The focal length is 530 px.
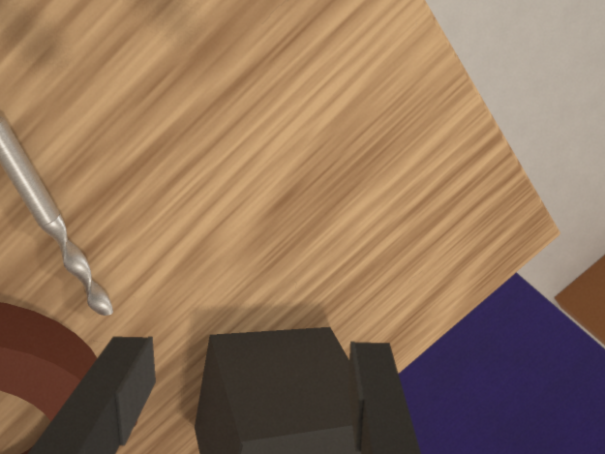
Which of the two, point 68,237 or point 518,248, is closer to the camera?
point 68,237

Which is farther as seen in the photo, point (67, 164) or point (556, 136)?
point (556, 136)

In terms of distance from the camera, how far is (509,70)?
130.8 centimetres

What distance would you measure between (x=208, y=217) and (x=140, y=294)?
4.4 cm

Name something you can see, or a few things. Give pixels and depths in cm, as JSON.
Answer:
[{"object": "cube", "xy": [275, 397], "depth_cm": 21.5}]

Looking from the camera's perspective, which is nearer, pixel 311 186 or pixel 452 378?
pixel 311 186

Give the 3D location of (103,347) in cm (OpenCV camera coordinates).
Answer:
(-8.5, 5.1, 22.5)

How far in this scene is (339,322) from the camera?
0.266 metres

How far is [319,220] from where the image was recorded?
23.0cm

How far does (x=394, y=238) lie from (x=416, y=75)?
0.077 metres

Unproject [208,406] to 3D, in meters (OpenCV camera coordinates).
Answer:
(-0.042, 0.081, 0.240)

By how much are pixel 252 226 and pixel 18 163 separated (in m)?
0.088

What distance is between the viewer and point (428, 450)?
1.942 feet

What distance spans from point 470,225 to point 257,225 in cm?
11.0

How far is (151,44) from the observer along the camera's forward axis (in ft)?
0.562

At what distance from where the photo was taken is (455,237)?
26.3 centimetres

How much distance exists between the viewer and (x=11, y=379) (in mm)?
189

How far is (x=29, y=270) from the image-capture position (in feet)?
0.645
